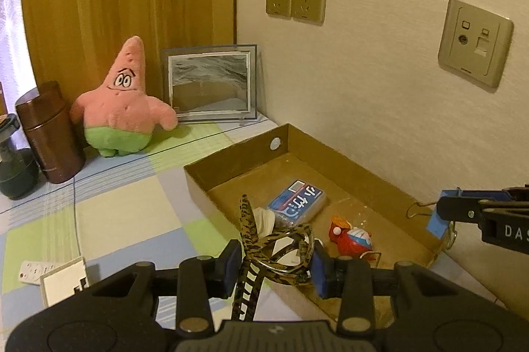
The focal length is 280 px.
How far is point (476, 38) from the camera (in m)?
0.217
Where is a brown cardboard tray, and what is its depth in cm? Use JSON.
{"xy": [246, 151], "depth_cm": 46.2}
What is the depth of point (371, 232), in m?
0.387
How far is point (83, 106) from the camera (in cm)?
45.7
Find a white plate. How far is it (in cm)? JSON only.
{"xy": [63, 280], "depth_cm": 27.6}
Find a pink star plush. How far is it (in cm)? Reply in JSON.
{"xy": [122, 103], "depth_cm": 45.5}
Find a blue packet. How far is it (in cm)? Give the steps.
Location: (296, 201)
Edge pixels: (284, 190), (311, 218)
Apparent size = √((311 - 284)² + (218 - 190)²) = 39 px
True size ≈ 5.7 cm
Distance = focal length × true size / apparent size = 280 × 5.7 / 39 = 40.9 cm
